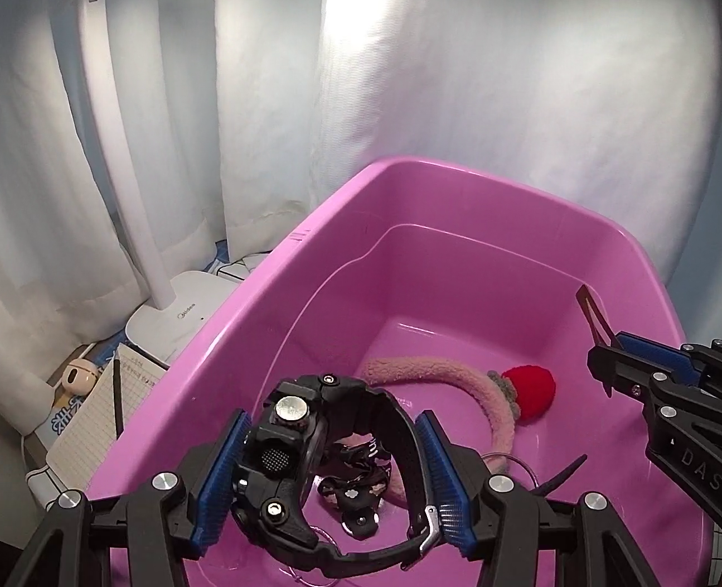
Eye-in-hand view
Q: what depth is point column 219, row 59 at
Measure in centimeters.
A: about 26.1 centimeters
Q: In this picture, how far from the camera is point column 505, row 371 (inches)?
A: about 13.5 inches
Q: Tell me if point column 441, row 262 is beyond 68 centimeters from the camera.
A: nope
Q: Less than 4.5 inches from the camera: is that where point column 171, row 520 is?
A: yep
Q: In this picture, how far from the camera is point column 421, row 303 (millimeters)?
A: about 363 millimeters
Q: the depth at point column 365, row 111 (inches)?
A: about 9.2 inches
